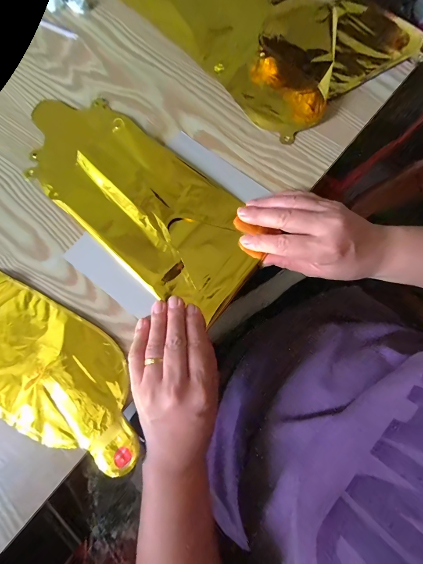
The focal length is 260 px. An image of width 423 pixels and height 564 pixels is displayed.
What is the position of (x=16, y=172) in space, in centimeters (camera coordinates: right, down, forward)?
(-21.8, -12.2, 29.1)

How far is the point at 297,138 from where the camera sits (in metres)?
0.30

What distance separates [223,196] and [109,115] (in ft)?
0.54

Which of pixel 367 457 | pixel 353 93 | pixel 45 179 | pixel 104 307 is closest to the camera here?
pixel 367 457

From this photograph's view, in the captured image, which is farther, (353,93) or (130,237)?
(353,93)

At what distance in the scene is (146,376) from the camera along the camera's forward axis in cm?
21.4

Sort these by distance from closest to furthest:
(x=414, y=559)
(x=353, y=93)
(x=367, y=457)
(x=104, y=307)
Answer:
(x=414, y=559), (x=367, y=457), (x=104, y=307), (x=353, y=93)

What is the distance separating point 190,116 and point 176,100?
0.098ft

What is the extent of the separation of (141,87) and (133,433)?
0.38m

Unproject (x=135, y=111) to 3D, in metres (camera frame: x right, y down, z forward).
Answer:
(-0.089, -0.200, 0.306)

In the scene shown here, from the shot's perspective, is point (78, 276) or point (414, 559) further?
point (78, 276)

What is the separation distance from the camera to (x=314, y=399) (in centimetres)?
26.5

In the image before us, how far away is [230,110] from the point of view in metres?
0.31

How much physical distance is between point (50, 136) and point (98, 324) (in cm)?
22.6

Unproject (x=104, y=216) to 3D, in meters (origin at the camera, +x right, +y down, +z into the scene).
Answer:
(-0.113, -0.070, 0.277)

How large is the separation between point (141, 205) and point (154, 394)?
0.611 feet

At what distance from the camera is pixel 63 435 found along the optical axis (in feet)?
0.76

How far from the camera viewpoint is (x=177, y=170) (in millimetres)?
289

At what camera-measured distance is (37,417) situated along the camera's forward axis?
23.4 cm

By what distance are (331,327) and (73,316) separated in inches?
11.09

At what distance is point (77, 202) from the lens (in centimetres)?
27.8

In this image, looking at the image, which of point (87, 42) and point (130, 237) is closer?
point (130, 237)

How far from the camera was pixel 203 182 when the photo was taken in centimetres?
28.4
